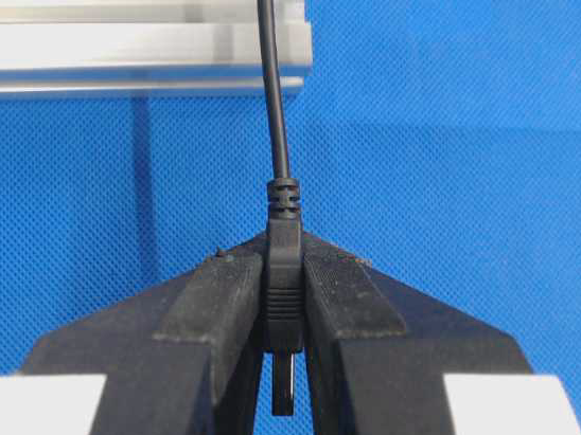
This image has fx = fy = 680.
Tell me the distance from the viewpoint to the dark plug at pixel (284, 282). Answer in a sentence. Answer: The camera sees the dark plug at pixel (284, 282) at a depth of 12.6 centimetres.
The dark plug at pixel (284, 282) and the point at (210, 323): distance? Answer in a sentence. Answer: A straight line from the dark plug at pixel (284, 282) to the point at (210, 323) would be 4.5 centimetres long.
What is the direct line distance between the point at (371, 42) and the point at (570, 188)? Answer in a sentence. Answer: The point at (371, 42) and the point at (570, 188) sit about 7.2 centimetres from each other.
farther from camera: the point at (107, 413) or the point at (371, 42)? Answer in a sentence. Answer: Given the point at (107, 413) and the point at (371, 42), the farther one from the lens is the point at (371, 42).
